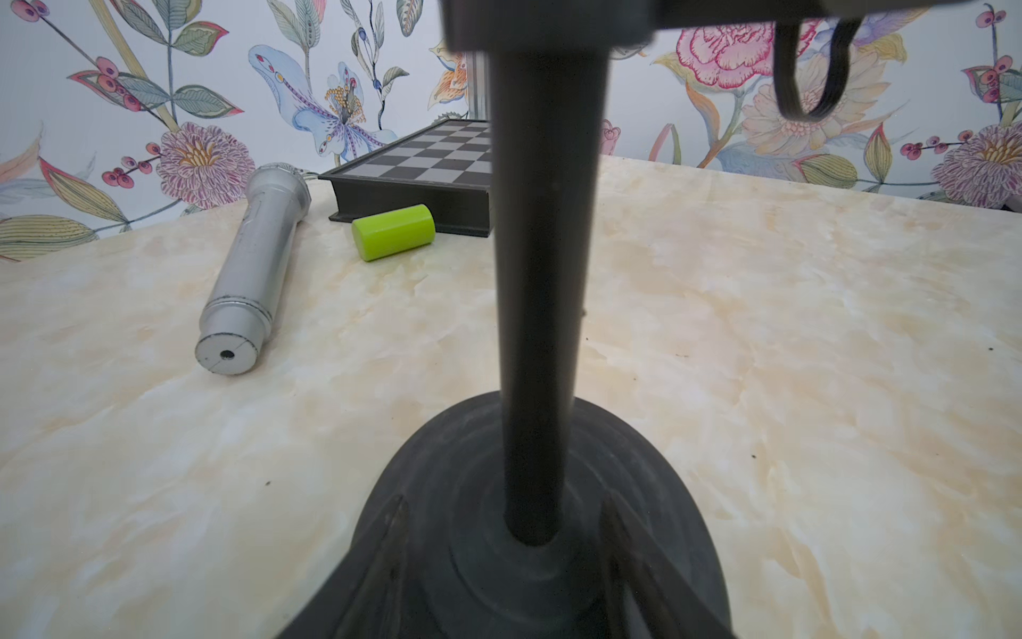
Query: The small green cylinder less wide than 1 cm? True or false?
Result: False
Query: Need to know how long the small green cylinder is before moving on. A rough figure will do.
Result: About 6 cm
